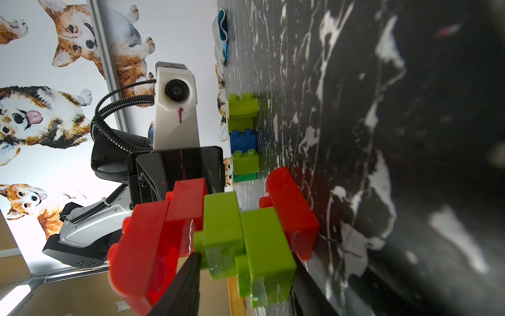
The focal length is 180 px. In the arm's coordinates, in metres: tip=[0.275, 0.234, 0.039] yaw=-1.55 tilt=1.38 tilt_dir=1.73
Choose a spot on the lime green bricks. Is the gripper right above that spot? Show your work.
Lime green bricks: at (254, 245)
Where the gripper would land: (246, 261)
Gap right in the image: about 0.007 m
Gap up in the image: about 0.024 m
Image right, in the arm's axes = (cos(yaw), sin(yaw)) = (cos(-1.55), sin(-1.55)) = (0.021, -1.000)
Image up, in the arm's axes = (-sin(yaw), cos(yaw)) = (1.000, 0.021)
Move = gap right * image right + gap up * image up = 0.007 * (0.021, -1.000) + 0.024 * (1.000, 0.021) = (0.024, -0.006) m
Target = tip + move = (0.275, 0.234) + (0.024, -0.006) = (0.299, 0.228) m
Distance to move = sqrt(0.024^2 + (-0.006)^2) = 0.025 m
Lined up (within 0.02 m)? 0.025 >= 0.02, so no
